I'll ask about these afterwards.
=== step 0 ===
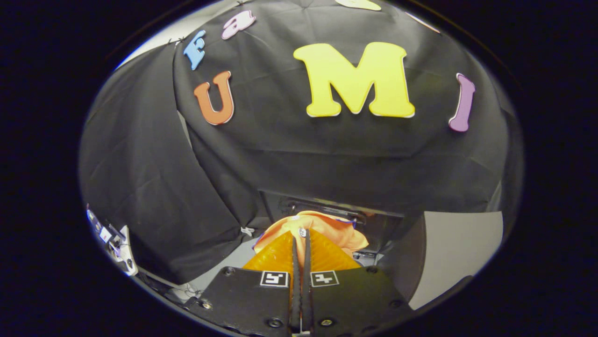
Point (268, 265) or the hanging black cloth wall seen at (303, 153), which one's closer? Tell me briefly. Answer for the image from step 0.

That would be point (268, 265).

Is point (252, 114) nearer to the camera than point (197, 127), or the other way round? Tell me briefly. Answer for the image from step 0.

Point (252, 114), I think.

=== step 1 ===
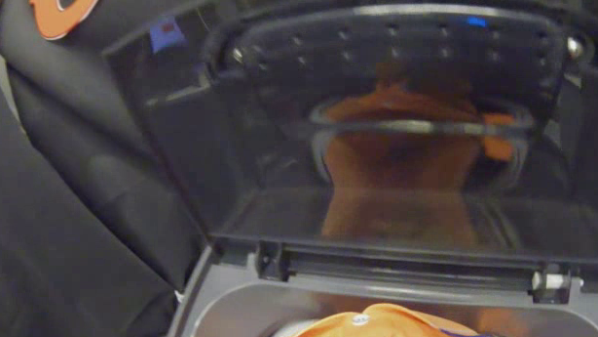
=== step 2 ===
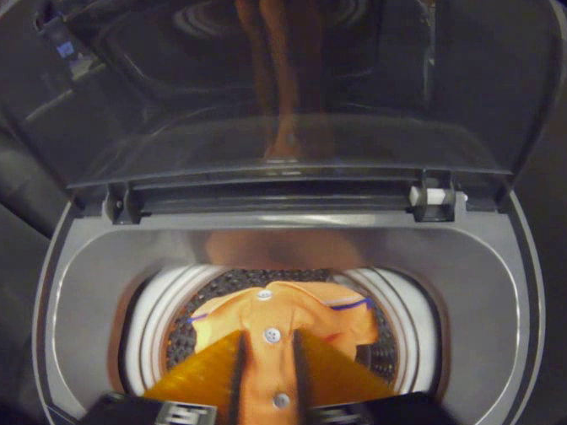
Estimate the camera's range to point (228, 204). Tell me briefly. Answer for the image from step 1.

It's roughly 24.4 centimeters from the lens.

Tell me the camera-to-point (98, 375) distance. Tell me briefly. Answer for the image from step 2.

Point (98, 375) sits about 13.9 centimeters away.

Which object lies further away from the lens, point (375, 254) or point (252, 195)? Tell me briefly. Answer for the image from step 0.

Probably point (252, 195).

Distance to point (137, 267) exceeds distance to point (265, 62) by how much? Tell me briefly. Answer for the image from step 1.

I'd say 77.7 centimeters.

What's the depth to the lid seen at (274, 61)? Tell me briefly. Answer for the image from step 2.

The depth is 11.9 centimeters.

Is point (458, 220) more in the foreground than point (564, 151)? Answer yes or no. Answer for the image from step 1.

No

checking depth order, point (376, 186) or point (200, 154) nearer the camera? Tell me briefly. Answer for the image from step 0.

Point (376, 186) is nearer.

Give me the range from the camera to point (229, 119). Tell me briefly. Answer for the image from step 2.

15.2 centimeters.

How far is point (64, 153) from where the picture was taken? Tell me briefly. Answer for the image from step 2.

15.8 centimeters.

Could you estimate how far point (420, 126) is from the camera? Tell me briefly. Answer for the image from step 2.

It's about 14.3 centimeters away.

